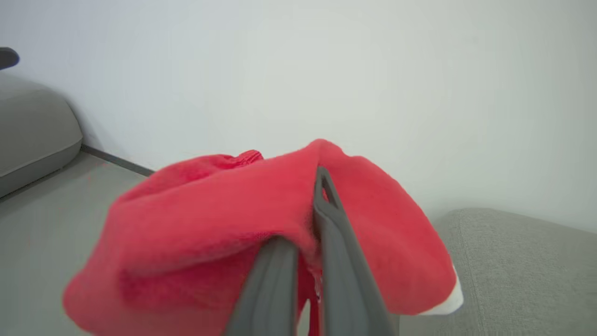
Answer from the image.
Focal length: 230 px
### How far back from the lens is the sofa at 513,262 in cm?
29.9

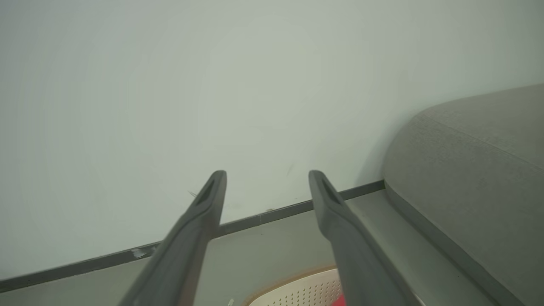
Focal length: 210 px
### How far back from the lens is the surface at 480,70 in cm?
57.9

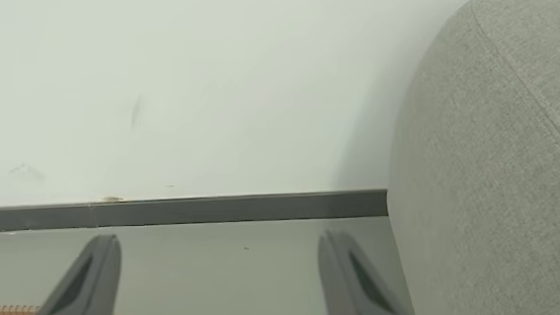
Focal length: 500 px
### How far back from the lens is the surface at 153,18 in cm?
50.8

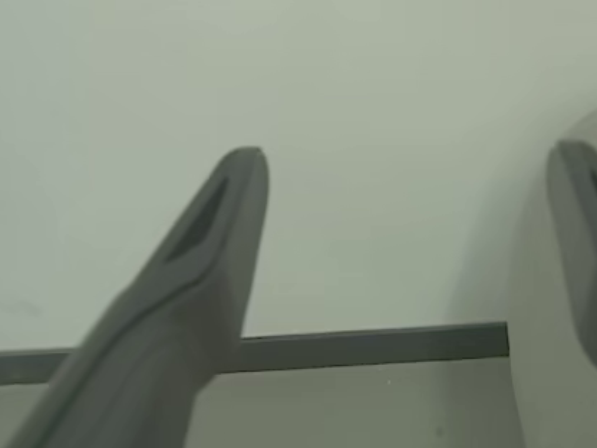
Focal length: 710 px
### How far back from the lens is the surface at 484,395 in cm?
67.8

